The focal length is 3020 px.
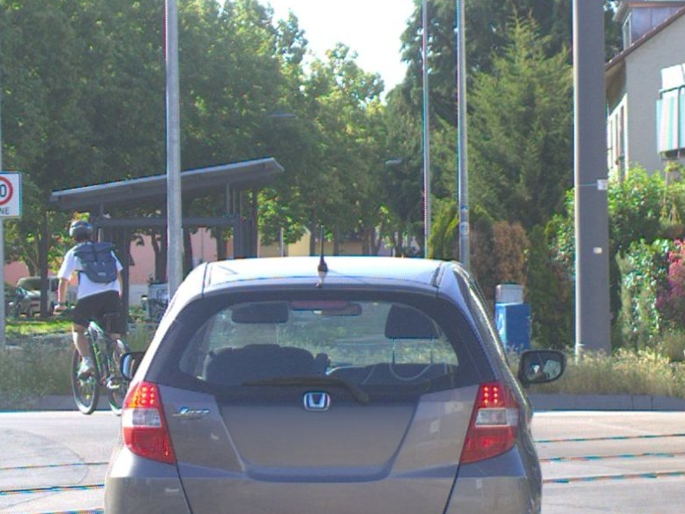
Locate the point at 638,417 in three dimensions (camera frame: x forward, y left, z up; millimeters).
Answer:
(27842, -2727, -1463)

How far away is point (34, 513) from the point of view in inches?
698

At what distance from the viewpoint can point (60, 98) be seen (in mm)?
67533

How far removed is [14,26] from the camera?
6683 centimetres

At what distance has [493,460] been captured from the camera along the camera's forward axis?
36.2 feet

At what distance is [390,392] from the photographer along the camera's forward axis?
12.4 metres

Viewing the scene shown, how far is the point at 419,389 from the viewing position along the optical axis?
12.3 metres

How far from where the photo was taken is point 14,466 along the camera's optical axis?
21.1 meters

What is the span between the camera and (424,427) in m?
10.8

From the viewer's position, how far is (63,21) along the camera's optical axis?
238 feet
